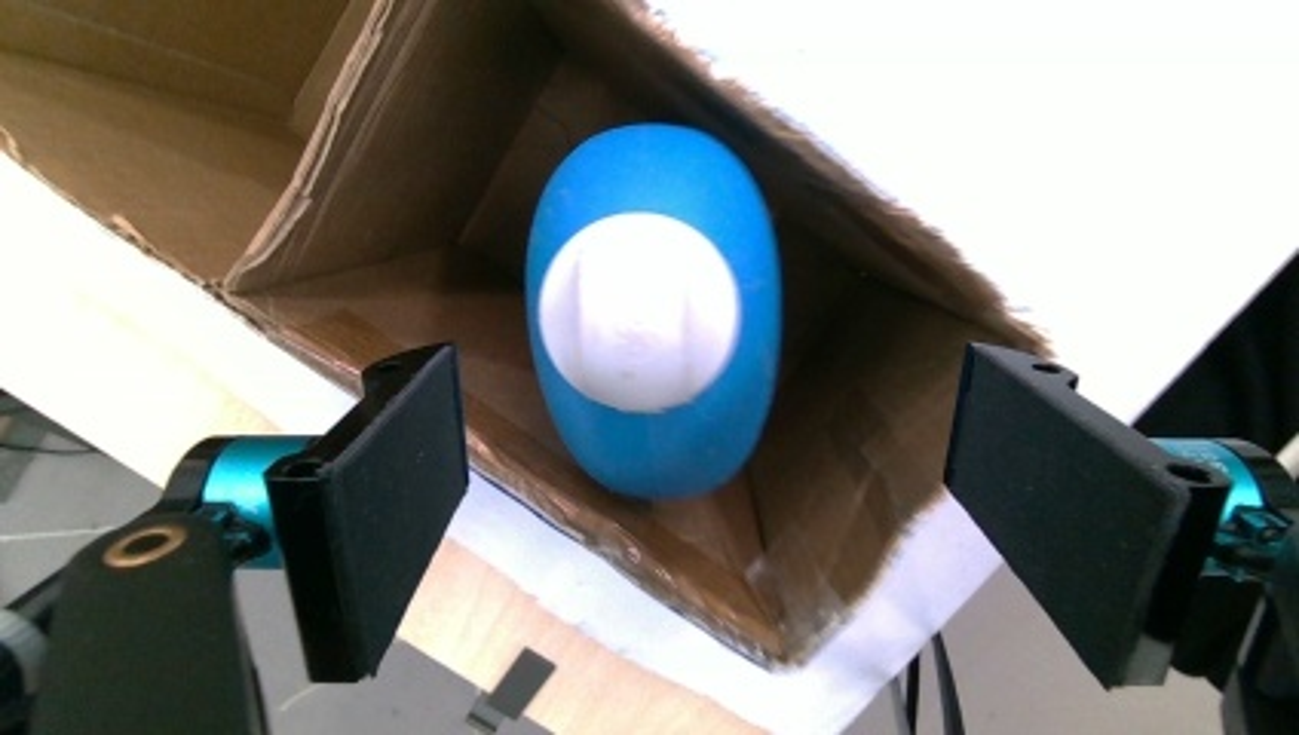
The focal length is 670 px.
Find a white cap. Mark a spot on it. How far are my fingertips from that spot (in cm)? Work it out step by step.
Where the fingertips would meet: pixel (710, 405), depth ≈ 11.2 cm
White cap: pixel (638, 304), depth ≈ 10.2 cm
Ahead = object depth - fingertip depth = 10.2 - 11.2 = -1.0 cm
Right of the fingertips ≈ -1.2 cm
Down from the fingertips ≈ -1.6 cm
Total distance = sqrt(ahead^2 + right^2 + down^2) = sqrt((-1.0)^2 + (-1.2)^2 + (-1.6)^2) = 2.2 cm
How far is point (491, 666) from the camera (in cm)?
36.4
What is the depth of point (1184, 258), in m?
0.283
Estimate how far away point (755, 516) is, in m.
0.219
